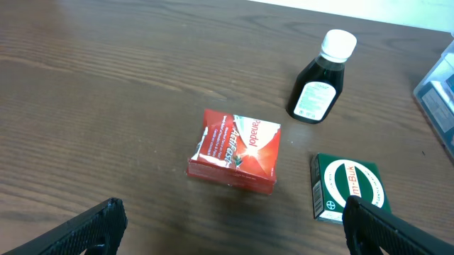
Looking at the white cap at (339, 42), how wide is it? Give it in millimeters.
30 millimeters.
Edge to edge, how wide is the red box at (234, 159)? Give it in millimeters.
75 millimeters.
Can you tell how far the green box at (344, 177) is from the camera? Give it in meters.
0.221 meters.
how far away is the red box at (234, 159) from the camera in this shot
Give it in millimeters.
217 millimeters.
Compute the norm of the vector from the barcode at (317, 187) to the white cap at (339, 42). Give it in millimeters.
145 millimeters.
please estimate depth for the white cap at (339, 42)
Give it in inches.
8.9 inches.
